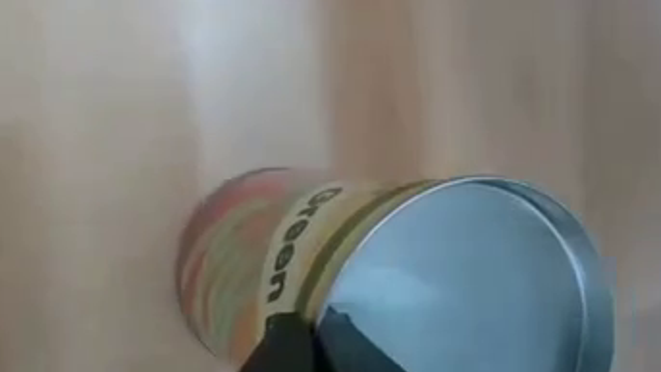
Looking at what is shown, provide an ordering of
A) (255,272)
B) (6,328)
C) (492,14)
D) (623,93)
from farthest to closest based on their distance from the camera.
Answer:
(623,93)
(492,14)
(6,328)
(255,272)

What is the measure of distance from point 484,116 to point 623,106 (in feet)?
0.198

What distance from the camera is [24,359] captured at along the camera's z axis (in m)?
0.170

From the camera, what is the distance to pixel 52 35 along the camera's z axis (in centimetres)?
17.4

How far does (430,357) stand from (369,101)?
0.359ft

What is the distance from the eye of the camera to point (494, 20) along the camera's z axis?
231 millimetres

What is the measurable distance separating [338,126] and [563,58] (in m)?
0.091

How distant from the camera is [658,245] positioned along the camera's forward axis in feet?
0.860

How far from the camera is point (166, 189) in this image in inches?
7.34

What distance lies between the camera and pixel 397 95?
8.54 inches

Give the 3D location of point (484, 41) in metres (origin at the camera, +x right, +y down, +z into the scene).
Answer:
(0.051, -0.049, 0.230)

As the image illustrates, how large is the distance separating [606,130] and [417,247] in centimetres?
15.9

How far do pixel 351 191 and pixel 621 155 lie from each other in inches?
6.43

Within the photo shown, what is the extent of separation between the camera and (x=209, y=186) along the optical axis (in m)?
0.192

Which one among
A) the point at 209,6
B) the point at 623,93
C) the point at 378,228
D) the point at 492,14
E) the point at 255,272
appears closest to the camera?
the point at 378,228

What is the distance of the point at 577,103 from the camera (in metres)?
0.246

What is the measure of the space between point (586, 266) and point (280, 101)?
10.4cm

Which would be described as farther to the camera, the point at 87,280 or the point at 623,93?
the point at 623,93

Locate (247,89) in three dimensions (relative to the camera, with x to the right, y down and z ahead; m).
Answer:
(-0.026, -0.030, 0.196)

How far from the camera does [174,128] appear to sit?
0.187 metres

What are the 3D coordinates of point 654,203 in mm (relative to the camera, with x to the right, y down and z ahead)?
(123, 8, 261)

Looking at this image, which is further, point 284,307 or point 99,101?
point 99,101

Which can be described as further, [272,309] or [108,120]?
[108,120]
